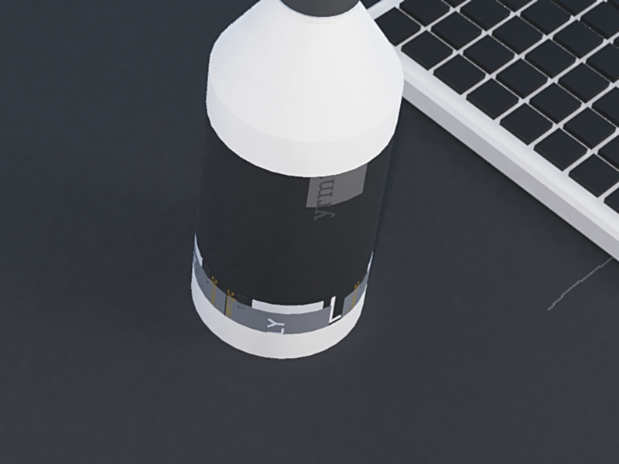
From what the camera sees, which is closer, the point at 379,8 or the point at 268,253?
the point at 268,253

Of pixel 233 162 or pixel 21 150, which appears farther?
pixel 21 150

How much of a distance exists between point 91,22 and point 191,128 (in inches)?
2.97

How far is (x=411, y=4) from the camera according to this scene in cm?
87.4

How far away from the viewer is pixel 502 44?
863 millimetres

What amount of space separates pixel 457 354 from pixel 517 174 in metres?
0.10

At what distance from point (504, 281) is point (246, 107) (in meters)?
0.17

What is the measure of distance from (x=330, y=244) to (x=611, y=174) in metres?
0.16

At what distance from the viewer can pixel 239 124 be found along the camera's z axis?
0.68 meters

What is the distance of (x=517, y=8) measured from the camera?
0.88 metres

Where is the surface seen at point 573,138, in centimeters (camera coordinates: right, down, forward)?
(11.1, -3.9, 83.4)

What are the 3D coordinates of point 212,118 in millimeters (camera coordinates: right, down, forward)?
(-34, -39, 693)

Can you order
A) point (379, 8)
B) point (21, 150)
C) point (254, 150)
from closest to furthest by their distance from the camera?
1. point (254, 150)
2. point (21, 150)
3. point (379, 8)

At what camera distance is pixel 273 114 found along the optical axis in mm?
669

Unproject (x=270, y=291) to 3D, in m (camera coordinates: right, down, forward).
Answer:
(-0.014, 0.022, 0.731)

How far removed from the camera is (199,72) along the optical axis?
0.86m

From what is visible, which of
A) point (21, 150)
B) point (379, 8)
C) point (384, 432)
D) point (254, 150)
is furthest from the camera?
point (379, 8)

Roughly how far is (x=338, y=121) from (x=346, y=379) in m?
0.13

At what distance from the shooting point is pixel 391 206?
81.8cm

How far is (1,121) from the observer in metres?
0.83

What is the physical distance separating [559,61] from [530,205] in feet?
0.24

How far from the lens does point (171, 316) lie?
2.526ft
